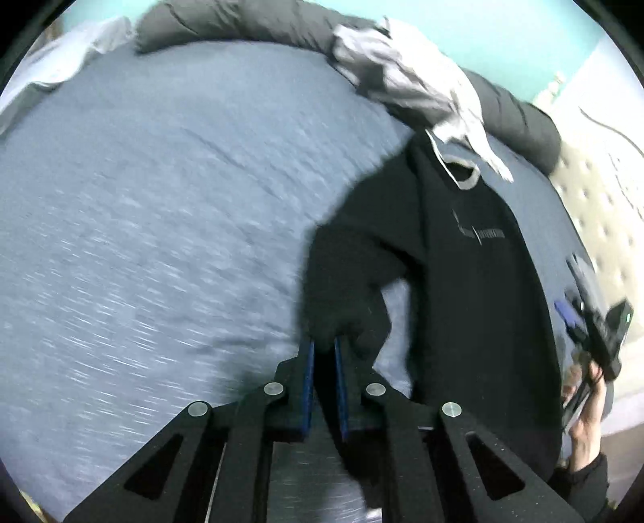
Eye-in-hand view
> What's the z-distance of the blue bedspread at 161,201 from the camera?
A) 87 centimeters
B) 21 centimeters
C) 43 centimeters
B
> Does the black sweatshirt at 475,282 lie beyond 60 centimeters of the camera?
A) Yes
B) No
B
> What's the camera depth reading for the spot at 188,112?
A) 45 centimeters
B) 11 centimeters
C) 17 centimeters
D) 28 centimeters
D
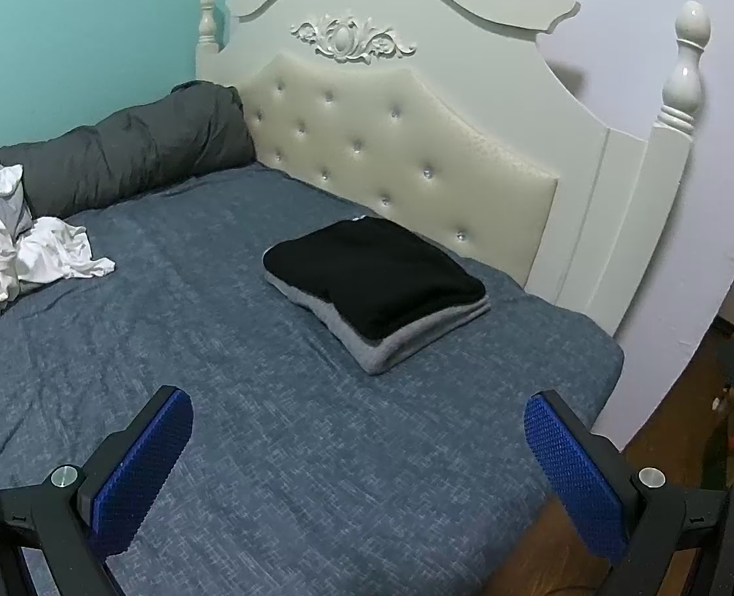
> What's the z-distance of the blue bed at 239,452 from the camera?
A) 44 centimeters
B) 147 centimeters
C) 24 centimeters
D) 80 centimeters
A
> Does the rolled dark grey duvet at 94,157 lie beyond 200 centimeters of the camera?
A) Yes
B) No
B
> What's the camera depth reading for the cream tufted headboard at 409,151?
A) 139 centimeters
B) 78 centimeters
B
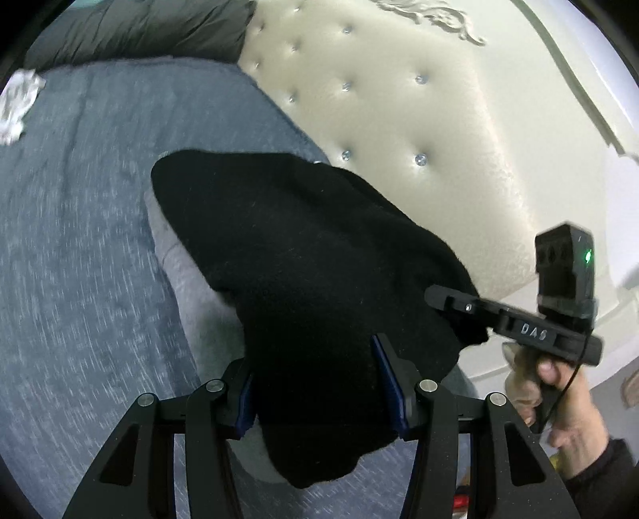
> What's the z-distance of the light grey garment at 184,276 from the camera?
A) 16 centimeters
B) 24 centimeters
A
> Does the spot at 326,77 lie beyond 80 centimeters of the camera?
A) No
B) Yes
A
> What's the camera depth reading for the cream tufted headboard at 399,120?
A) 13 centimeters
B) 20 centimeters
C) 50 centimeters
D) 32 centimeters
D
